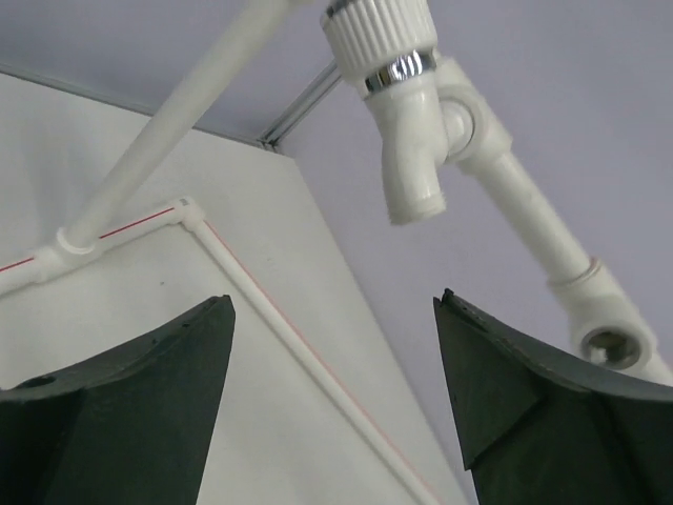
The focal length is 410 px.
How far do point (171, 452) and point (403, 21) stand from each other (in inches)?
5.75

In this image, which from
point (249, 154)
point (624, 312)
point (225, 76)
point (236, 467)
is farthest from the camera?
point (249, 154)

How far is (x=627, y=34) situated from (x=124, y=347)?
2.458 feet

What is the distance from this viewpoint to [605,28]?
593 mm

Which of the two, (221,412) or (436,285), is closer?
(221,412)

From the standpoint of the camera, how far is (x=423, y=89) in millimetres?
144

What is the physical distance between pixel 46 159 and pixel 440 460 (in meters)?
0.73

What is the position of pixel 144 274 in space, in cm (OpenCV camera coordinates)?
(-22.6, 1.9, 47.8)

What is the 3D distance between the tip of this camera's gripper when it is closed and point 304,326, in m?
0.50

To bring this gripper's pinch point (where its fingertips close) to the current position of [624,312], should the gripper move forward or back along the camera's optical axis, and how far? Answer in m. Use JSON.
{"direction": "forward", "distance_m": 0.070}

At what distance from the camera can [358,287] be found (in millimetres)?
822

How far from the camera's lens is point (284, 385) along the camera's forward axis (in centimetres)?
54.4

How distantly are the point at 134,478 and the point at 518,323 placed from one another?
66.6 cm

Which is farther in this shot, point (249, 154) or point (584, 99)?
point (249, 154)

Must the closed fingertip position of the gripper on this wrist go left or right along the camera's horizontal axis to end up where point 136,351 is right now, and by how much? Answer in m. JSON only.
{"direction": "left", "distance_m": 0.044}

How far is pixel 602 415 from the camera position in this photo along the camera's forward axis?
57 millimetres

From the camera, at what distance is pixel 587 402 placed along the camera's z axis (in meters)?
0.06

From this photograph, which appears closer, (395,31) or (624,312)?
(395,31)

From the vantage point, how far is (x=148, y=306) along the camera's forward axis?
459 mm

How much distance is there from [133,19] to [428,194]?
618 millimetres

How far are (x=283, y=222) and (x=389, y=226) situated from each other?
0.662ft

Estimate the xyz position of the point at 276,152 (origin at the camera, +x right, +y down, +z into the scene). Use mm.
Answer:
(-141, -242, 939)

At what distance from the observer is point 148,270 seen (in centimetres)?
48.5

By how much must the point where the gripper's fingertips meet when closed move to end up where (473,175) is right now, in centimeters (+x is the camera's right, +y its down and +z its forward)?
(8.2, -6.7, 9.2)

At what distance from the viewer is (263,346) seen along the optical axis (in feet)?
1.81

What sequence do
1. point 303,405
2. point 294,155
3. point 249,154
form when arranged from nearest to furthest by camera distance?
point 303,405
point 249,154
point 294,155

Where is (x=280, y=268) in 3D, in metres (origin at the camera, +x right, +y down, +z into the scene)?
(-0.094, 0.018, 0.672)
